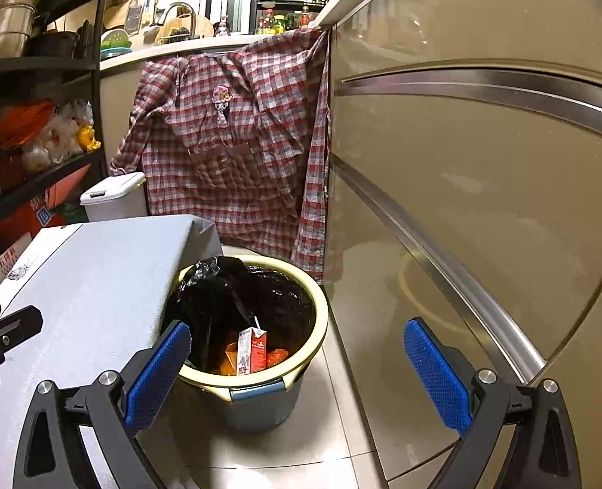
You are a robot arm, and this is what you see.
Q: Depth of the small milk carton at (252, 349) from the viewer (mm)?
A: 464
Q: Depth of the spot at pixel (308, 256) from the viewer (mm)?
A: 711
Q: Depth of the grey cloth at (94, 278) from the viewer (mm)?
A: 367
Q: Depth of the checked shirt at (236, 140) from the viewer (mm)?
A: 787
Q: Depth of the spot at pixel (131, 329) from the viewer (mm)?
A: 286
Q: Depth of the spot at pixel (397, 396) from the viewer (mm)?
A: 316
